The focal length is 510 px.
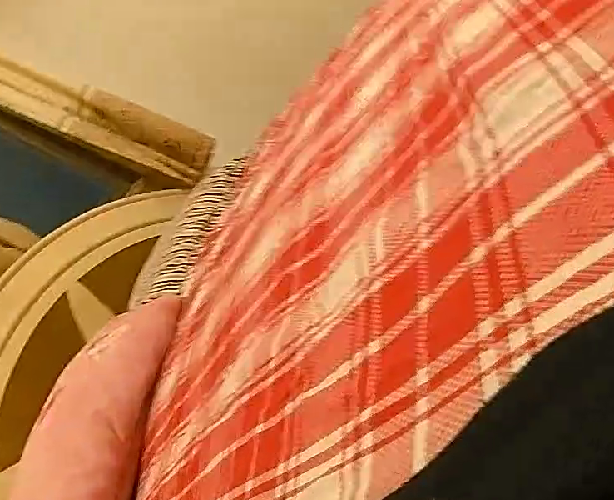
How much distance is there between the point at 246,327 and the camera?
0.480m

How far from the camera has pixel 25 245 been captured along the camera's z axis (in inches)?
57.37

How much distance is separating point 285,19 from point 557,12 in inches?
63.68

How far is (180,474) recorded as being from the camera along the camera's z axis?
0.471 meters

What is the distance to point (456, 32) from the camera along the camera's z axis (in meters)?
0.395

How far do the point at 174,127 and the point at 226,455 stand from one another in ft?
5.460

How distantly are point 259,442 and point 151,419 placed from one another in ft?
1.810

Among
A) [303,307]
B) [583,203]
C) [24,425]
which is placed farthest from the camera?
[24,425]

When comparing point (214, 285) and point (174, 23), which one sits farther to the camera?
point (174, 23)

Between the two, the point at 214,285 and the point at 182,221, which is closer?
the point at 214,285

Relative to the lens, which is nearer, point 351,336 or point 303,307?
point 351,336

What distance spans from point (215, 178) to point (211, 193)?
65 mm

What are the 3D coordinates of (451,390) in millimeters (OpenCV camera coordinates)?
(50, 48, 167)

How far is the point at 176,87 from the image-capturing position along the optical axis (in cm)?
183.0

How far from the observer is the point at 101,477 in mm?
690

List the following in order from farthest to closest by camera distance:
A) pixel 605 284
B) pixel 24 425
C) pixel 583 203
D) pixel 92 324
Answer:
pixel 92 324 → pixel 24 425 → pixel 583 203 → pixel 605 284

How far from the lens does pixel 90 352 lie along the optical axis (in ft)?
2.998

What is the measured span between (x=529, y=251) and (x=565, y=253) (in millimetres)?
18

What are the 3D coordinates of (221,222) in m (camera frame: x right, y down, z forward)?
(-0.193, -0.066, 1.145)

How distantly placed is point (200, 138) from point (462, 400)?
5.964ft

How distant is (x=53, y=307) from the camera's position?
4.370 ft

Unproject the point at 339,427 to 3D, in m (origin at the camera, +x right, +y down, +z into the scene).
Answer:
(0.014, 0.083, 0.231)

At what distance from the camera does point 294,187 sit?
0.623 meters
